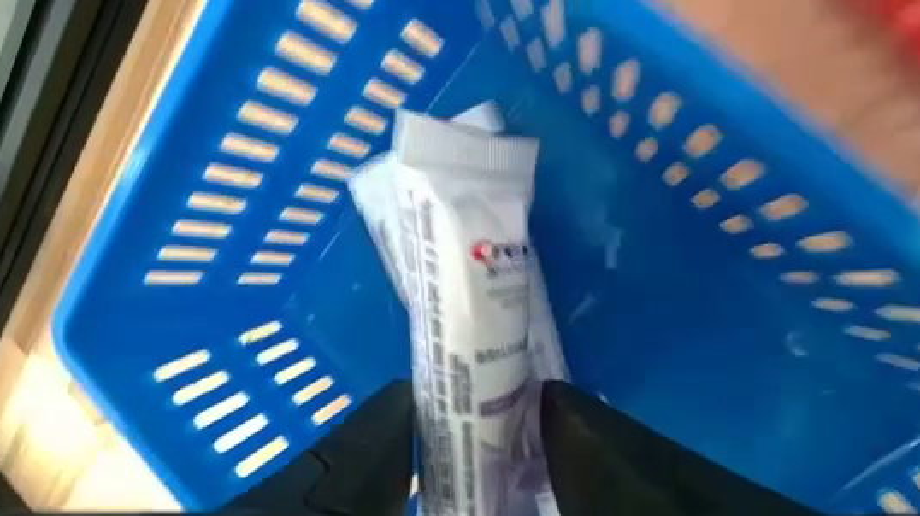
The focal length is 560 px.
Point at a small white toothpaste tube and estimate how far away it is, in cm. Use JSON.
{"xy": [465, 170], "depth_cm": 8.7}
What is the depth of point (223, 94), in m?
0.10
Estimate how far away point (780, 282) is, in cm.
10.2
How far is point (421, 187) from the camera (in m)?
0.09
